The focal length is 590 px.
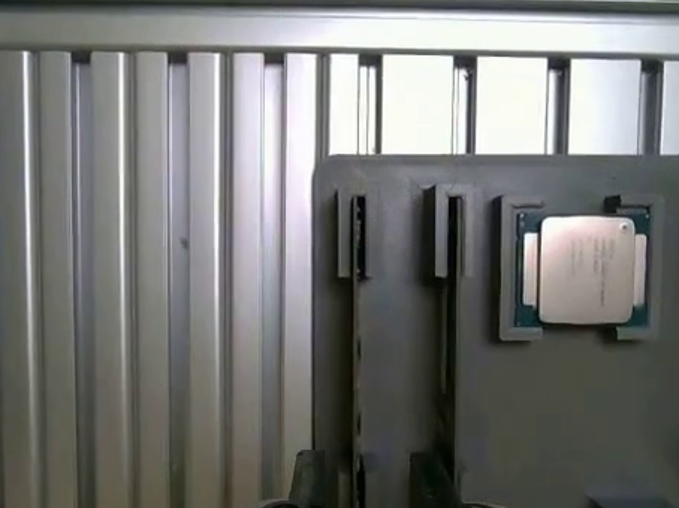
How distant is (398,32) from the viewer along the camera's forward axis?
0.833ft

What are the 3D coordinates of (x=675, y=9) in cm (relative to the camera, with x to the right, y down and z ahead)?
(14.3, -10.4, 26.2)

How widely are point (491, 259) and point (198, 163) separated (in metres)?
0.129

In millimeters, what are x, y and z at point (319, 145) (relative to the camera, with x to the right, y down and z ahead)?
(-9, -45, 252)

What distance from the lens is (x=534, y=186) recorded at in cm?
24.6

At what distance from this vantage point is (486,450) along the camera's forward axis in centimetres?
24.3

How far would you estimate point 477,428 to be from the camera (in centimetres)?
24.3

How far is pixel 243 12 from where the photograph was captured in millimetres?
257

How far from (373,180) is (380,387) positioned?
86 mm

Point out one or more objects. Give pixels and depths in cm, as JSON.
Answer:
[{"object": "processor chip", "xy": [585, 269], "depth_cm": 23.3}, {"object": "grey holder plate", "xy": [546, 414], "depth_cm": 24.5}, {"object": "ram", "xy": [358, 383], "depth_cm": 23.6}]

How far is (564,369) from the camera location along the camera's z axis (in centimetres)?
24.6

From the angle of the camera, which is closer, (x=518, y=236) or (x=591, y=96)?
(x=518, y=236)

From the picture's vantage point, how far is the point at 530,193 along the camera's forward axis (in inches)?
9.67

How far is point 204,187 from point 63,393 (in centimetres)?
10.7

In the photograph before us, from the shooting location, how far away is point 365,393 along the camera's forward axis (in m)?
0.242

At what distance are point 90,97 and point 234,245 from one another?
8.8 centimetres
